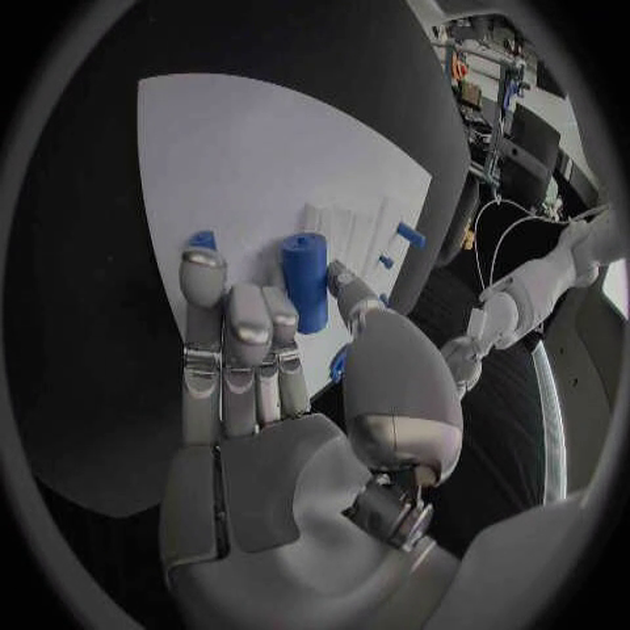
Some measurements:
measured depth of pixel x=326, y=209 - 0.143 m
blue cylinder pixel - x=305, y=281
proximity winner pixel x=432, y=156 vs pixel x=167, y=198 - pixel x=167, y=198
